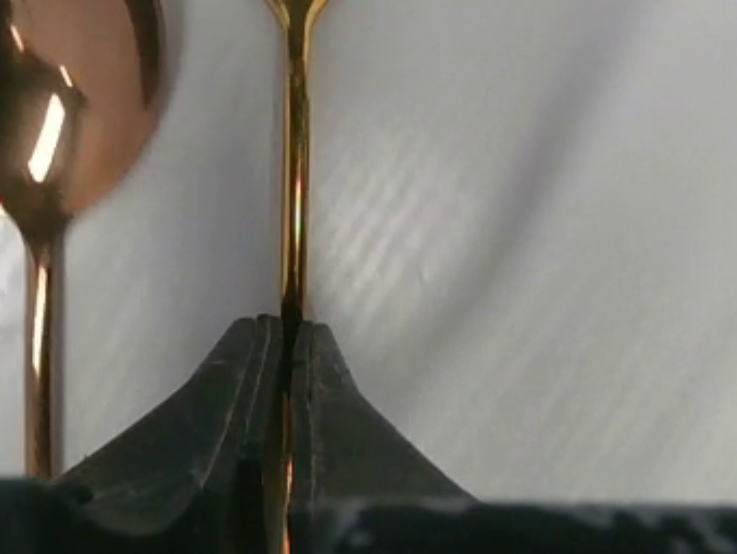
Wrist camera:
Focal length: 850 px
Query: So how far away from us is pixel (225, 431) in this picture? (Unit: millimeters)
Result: 93 millimeters
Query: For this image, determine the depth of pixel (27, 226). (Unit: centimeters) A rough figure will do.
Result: 13 centimeters
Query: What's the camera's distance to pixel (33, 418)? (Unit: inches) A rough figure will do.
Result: 6 inches
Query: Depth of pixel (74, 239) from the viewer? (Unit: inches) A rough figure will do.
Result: 6 inches
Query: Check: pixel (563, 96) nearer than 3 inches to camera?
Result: no
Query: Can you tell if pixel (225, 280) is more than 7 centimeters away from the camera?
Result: yes
